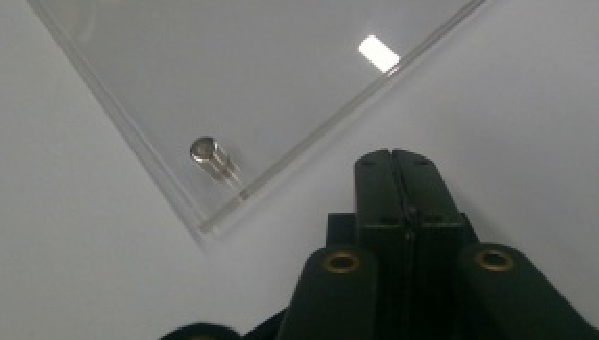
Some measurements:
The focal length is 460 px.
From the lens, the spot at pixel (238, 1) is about 196 mm away.
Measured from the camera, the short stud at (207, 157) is 164 mm away.
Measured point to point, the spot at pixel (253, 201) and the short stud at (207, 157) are 25 mm apart.
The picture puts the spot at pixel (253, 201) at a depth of 153 mm.
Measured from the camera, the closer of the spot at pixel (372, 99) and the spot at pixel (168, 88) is the spot at pixel (372, 99).
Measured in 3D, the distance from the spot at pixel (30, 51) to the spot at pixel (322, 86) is 136 mm.
